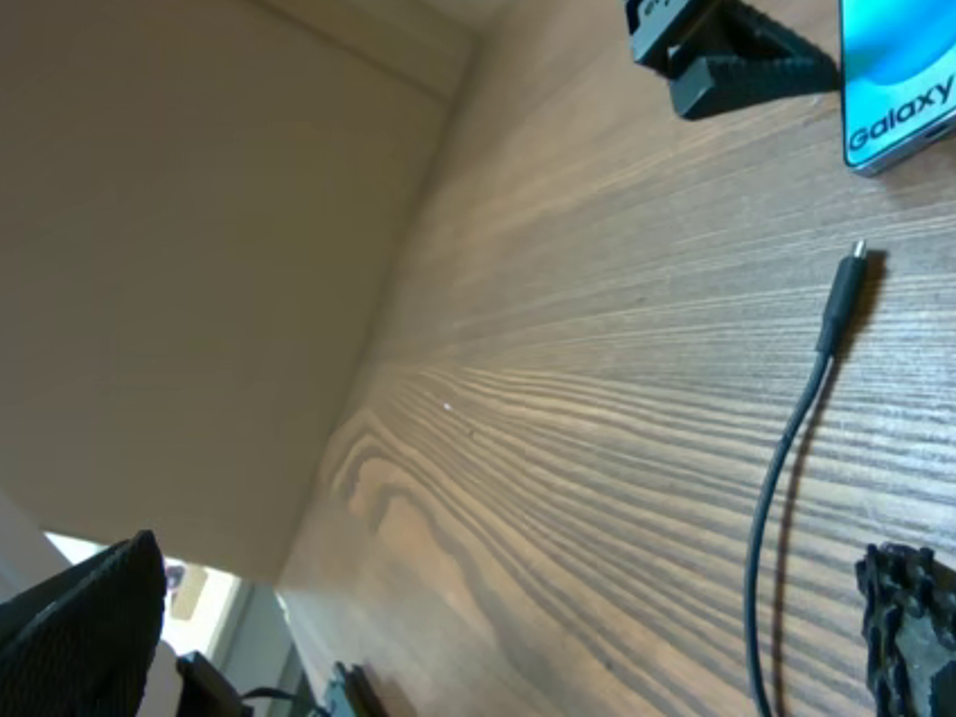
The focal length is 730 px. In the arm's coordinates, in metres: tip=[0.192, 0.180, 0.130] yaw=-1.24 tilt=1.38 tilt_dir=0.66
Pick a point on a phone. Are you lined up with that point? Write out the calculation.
Phone: pixel (943, 55)
Spot straight below the gripper: right of the picture
Error right in the picture ≈ 0.054 m, ignoring height (the point only appears left of the landing spot because of the viewpoint)
Error up in the picture ≈ 0.190 m
Picture right, in the arm's axes = (cos(yaw), sin(yaw)) = (cos(-1.24), sin(-1.24)) = (0.325, -0.946)
Picture up, in the arm's axes = (-sin(yaw), cos(yaw)) = (0.946, 0.325)
Move = error right · picture right + error up · picture up = 0.054 · (0.325, -0.946) + 0.190 · (0.946, 0.325) = (0.197, 0.011) m
New position = tip + move = (0.192, 0.180) + (0.197, 0.011) = (0.389, 0.191) m
Distance to move = √(0.197² + 0.011²) = 0.197 m
Lined up (within 0.02 m)? 0.197 ≥ 0.02, so no
